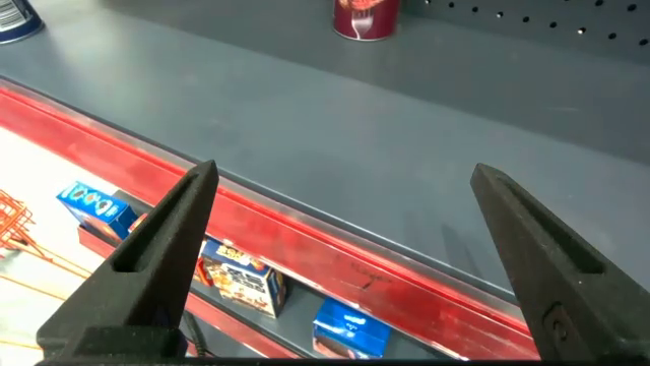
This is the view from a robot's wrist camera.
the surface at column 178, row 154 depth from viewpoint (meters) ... 0.216
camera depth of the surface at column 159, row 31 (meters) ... 0.303
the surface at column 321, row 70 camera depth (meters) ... 0.275
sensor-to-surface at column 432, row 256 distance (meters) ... 0.174
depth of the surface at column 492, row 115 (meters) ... 0.246
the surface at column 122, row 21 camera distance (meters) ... 0.316
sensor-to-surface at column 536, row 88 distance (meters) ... 0.267
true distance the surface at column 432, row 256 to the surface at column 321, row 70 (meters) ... 0.176
